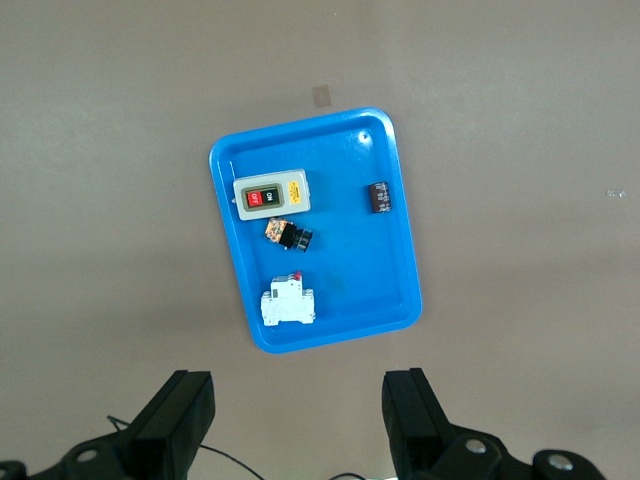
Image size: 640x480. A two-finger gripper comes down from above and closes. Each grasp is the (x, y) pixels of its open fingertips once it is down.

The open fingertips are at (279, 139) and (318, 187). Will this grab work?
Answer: No

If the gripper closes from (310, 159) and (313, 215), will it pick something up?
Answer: No

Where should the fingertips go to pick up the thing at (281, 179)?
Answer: [[269, 166], [278, 220]]

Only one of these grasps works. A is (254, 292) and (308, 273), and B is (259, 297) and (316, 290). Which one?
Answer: B

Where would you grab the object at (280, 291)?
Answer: [[259, 297], [317, 295]]

